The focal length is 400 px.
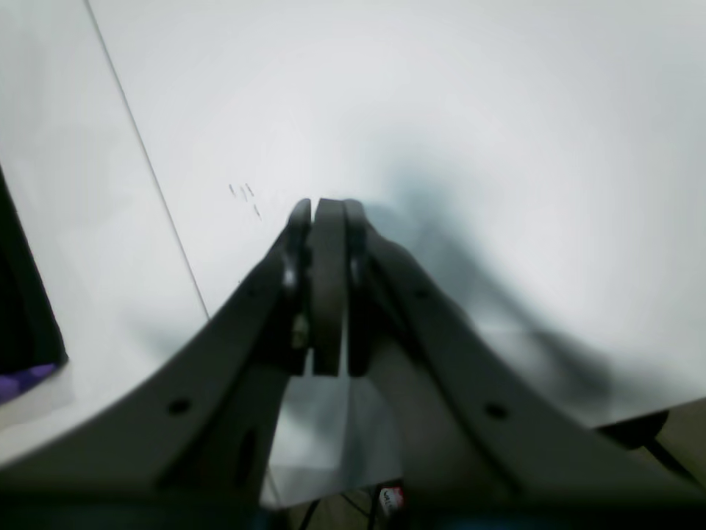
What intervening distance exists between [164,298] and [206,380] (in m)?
0.126

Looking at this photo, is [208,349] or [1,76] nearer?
[208,349]

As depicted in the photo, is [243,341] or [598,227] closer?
[243,341]

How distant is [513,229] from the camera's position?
14.7 cm

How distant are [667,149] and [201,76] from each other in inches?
6.77

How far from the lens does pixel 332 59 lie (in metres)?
0.153

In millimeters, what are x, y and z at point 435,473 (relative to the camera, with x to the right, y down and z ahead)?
(14, 35, 68)

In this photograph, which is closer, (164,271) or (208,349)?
(208,349)

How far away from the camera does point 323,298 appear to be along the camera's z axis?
0.089 metres

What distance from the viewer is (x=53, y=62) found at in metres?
0.174

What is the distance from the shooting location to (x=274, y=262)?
0.304ft

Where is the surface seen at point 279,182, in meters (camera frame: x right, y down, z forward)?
(-0.030, -0.033, 0.160)

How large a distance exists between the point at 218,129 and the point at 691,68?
16.7 cm

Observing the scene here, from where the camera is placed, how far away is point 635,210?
0.140 metres

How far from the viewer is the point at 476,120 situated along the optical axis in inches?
5.75

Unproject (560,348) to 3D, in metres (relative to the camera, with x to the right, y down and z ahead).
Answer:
(0.074, 0.030, 0.147)

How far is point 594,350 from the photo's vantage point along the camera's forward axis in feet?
0.476

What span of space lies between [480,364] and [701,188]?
12.2cm

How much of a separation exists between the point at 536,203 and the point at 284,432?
132 millimetres

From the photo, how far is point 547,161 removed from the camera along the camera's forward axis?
0.143 meters

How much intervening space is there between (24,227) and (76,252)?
1.22 inches
